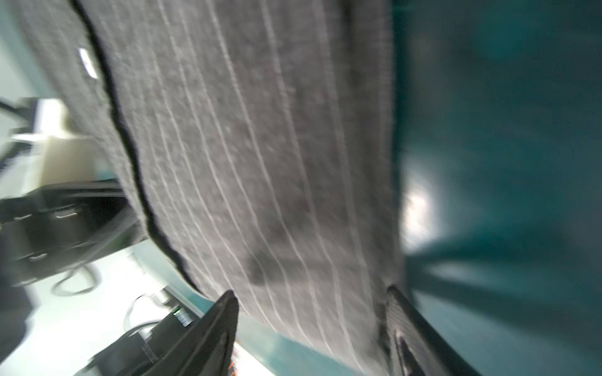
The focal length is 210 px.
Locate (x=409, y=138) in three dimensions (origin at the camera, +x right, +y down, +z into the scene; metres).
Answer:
(0.037, -0.014, 0.073)

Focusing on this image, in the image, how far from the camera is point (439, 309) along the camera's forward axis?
0.095 m

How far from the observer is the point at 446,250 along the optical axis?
82 millimetres

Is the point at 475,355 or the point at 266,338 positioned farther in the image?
the point at 266,338

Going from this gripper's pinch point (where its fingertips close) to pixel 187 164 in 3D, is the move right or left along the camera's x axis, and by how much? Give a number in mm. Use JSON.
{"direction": "left", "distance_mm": 52}

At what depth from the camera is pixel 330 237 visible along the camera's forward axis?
0.094m

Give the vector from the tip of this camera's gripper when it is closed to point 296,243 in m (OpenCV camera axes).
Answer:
(-0.003, -0.022, 0.010)

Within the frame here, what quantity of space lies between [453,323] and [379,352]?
38 mm

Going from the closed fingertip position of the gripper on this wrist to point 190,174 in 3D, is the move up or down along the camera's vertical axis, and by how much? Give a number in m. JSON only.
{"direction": "up", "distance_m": 0.054}

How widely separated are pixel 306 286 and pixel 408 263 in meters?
0.053

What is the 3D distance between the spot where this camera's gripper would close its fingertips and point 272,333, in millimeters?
168

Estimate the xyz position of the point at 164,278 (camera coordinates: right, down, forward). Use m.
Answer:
(-0.318, 0.204, 0.476)

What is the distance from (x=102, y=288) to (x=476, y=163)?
87.6 cm

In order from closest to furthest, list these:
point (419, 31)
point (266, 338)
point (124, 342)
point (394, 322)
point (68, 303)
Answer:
point (419, 31) < point (394, 322) < point (266, 338) < point (124, 342) < point (68, 303)

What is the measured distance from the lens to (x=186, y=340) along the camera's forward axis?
66mm

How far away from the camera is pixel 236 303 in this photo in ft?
0.330

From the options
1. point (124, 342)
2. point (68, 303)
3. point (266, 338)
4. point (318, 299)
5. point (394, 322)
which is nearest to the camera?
point (394, 322)

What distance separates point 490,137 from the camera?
0.061 metres

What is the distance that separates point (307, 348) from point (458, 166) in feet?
0.640

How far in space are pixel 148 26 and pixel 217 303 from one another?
98mm

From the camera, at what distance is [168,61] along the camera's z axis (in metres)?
0.074

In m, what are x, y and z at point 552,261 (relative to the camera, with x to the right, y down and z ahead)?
(0.076, 0.023, 0.065)

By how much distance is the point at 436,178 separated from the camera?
7.4cm

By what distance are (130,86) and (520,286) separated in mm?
168

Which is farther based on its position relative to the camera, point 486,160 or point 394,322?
point 394,322

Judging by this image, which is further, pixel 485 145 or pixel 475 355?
pixel 475 355

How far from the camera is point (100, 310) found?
60.6 centimetres
